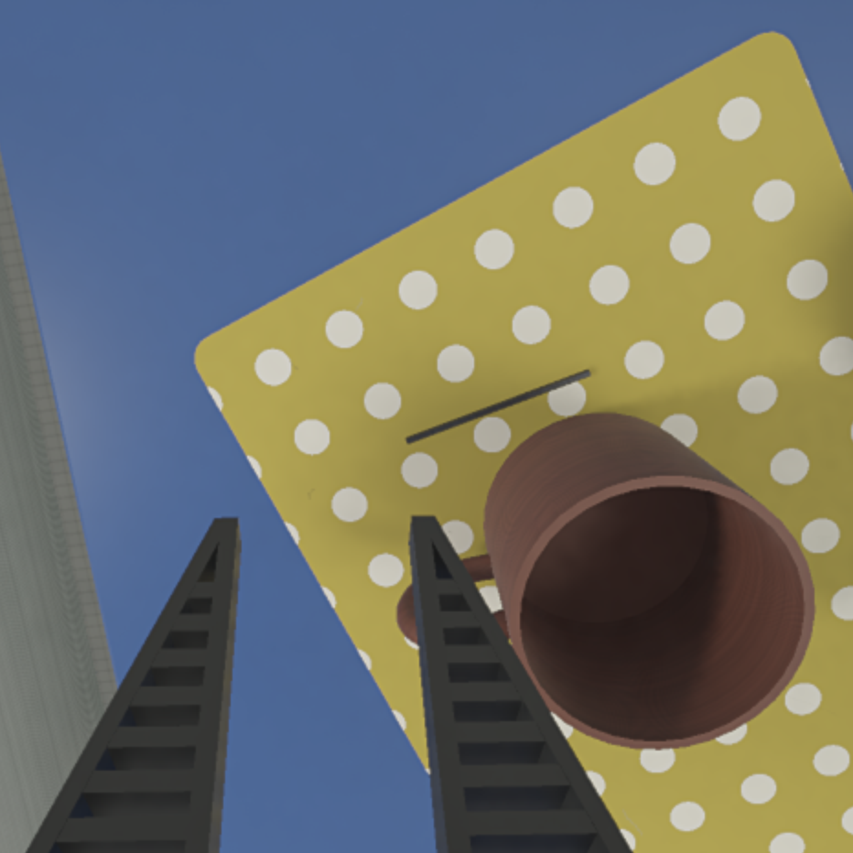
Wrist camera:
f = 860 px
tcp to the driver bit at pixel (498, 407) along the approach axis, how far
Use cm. Approximately 15.2 cm
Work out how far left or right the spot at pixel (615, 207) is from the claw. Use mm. 106 mm right
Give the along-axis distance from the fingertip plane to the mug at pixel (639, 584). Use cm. Approximately 11.1 cm
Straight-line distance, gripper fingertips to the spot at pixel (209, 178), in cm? Approximately 21.7 cm
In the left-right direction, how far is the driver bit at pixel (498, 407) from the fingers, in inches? 2.6 in right
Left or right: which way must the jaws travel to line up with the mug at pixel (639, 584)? Right
